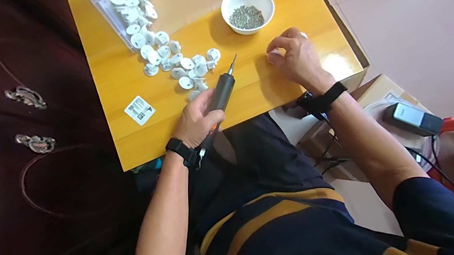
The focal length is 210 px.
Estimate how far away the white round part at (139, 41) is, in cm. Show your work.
Edge pixels: (138, 32), (138, 49)
Real size ≈ 4.0 cm
Size in the image = 49 - 32 = 17 px
Distance = focal length · real size / size in the image = 210 · 4.0 / 17 = 49.4 cm
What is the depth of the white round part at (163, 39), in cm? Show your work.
Edge pixels: (162, 31), (162, 46)
Real size ≈ 3.7 cm
Size in the image = 46 - 31 = 15 px
Distance = focal length · real size / size in the image = 210 · 3.7 / 15 = 51.8 cm
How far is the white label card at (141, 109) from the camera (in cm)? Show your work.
Edge pixels: (130, 102), (149, 118)
Real size ≈ 6.0 cm
Size in the image = √((149 - 130)² + (118 - 102)²) = 25 px
Distance = focal length · real size / size in the image = 210 · 6.0 / 25 = 50.4 cm
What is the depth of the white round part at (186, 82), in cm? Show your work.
Edge pixels: (178, 83), (193, 83)
Real size ≈ 3.5 cm
Size in the image = 193 - 178 = 15 px
Distance = focal length · real size / size in the image = 210 · 3.5 / 15 = 49.0 cm
